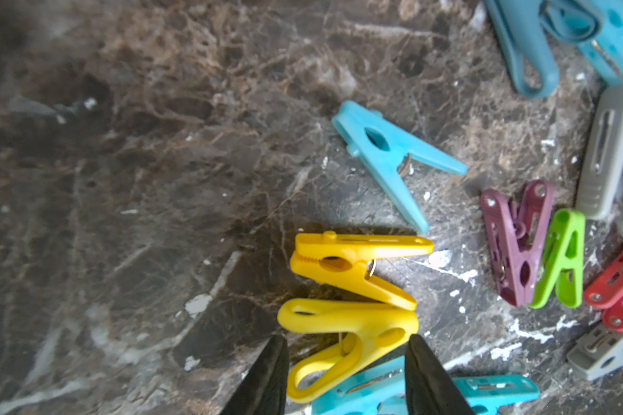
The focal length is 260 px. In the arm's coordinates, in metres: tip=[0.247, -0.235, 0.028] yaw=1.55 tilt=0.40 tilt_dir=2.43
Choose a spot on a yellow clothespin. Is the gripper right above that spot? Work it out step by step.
Yellow clothespin: at (350, 333)
Spot straight below the gripper: (342, 341)
Gap right in the image ≈ 0.004 m
Gap up in the image ≈ -0.001 m
Image right, in the arm's axes = (cos(yaw), sin(yaw)) = (cos(1.55), sin(1.55)) = (0.021, 1.000)
Image up, in the arm's axes = (-sin(yaw), cos(yaw)) = (-1.000, 0.021)
Move = gap right × image right + gap up × image up = 0.004 × (0.021, 1.000) + (-0.001) × (-1.000, 0.021) = (0.001, 0.004) m
Target = tip + move = (0.247, -0.235) + (0.001, 0.004) = (0.248, -0.231) m
Length of the move = √(0.001² + 0.004²) = 0.004 m
Lined up (within 0.02 m)? 0.004 < 0.02, so yes
